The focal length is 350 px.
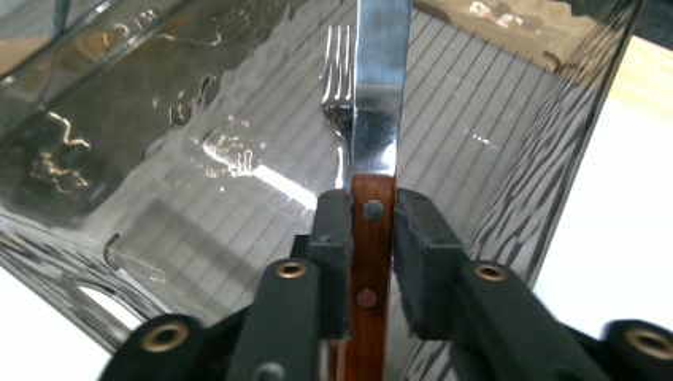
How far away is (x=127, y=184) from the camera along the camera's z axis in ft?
0.537

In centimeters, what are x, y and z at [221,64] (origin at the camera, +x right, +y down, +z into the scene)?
(-5.6, -6.3, 16.9)

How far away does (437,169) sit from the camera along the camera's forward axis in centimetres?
18.9

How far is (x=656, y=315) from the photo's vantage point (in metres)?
0.163

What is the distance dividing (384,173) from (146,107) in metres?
0.109

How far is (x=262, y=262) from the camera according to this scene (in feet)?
0.545

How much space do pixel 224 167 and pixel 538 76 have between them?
0.655ft

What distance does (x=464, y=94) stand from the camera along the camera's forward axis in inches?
8.24

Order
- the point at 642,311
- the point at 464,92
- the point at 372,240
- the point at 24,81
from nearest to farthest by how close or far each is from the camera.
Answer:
the point at 372,240
the point at 24,81
the point at 642,311
the point at 464,92

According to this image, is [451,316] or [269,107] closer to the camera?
[451,316]

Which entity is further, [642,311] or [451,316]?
[642,311]

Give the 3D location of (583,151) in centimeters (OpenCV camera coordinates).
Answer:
(8.1, -1.3, 11.2)

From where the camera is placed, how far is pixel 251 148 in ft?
0.623

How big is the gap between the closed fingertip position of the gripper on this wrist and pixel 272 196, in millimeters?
79

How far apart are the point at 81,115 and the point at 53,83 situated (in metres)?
0.013

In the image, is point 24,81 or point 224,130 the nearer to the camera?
point 24,81

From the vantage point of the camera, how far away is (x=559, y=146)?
0.431 feet

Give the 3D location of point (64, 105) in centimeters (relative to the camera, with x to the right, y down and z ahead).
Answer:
(-9.2, -2.9, 11.5)

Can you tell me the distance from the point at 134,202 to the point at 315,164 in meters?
0.094

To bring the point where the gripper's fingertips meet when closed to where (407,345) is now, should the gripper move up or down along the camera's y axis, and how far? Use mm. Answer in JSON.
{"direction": "down", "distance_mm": 61}

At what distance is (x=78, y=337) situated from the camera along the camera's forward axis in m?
0.152

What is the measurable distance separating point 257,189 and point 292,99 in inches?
2.37

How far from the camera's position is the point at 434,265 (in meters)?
0.073

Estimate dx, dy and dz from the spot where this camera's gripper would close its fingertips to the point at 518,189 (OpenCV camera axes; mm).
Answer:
(72, -9, 39)

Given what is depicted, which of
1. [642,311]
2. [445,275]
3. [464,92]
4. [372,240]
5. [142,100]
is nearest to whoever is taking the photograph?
[445,275]

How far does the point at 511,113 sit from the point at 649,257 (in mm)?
102

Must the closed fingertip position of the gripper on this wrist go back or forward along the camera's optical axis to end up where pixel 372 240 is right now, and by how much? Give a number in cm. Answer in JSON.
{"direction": "back", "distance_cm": 1.7}
